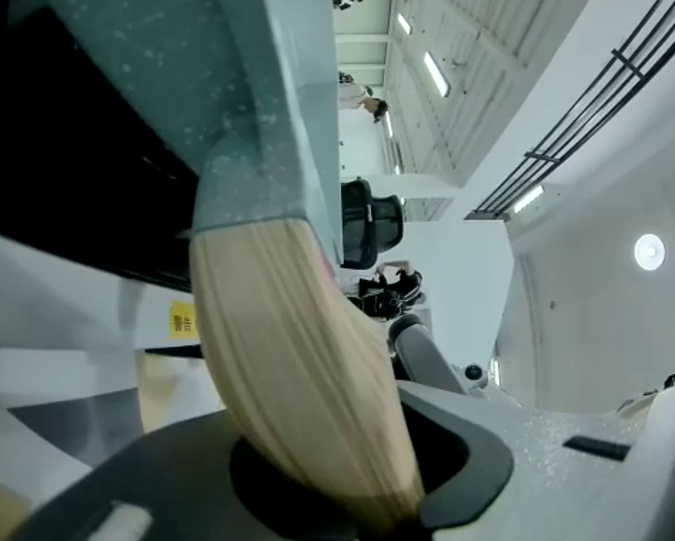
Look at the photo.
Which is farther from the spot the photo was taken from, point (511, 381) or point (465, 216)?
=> point (511, 381)
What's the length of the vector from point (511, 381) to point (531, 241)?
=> 4.23 m
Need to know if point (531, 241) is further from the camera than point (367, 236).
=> yes
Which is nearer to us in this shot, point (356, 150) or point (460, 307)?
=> point (460, 307)
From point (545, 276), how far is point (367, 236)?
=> 5.41 m
